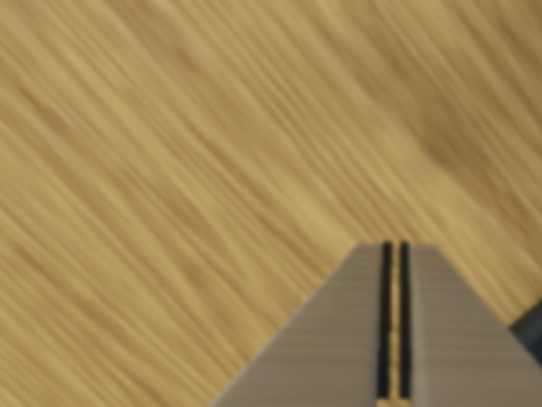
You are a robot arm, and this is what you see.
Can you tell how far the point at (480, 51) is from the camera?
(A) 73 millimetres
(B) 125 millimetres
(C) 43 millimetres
(B)
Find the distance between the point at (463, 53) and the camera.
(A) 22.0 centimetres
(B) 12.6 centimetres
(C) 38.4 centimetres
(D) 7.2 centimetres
(B)
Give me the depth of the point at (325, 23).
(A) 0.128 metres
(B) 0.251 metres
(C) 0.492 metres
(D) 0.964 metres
(A)
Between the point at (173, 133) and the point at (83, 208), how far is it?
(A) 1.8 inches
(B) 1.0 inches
(B)
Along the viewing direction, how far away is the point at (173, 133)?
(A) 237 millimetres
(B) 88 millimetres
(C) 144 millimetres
(C)
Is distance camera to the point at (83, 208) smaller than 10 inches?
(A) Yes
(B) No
(A)
